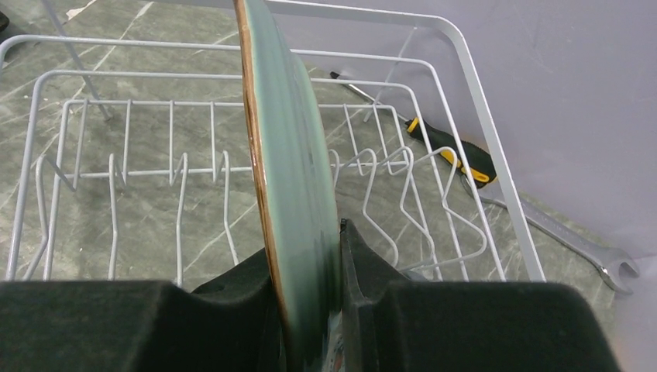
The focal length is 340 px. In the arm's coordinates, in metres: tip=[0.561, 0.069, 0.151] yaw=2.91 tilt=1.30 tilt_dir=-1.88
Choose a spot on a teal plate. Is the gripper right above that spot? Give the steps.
Teal plate: at (290, 163)
Spot straight below the gripper: (282, 275)
Gap right in the picture ≈ -0.022 m (as if seen from straight overhead; perspective puts the point's pixel right of the landing spot)
Gap up in the picture ≈ -0.001 m
Picture right, in the arm's axes = (cos(yaw), sin(yaw)) = (cos(2.91), sin(2.91)) = (-0.973, 0.230)
Picture up, in the arm's axes = (-sin(yaw), cos(yaw)) = (-0.230, -0.973)
Move = gap right · picture right + gap up · picture up = -0.022 · (-0.973, 0.230) + (-0.001) · (-0.230, -0.973) = (0.022, -0.004) m
Goal = tip + move = (0.561, 0.069) + (0.022, -0.004) = (0.583, 0.065) m
Length of the move = √(0.022² + (-0.004)²) = 0.022 m
Lined up (within 0.02 m)? 0.022 ≥ 0.02, so no
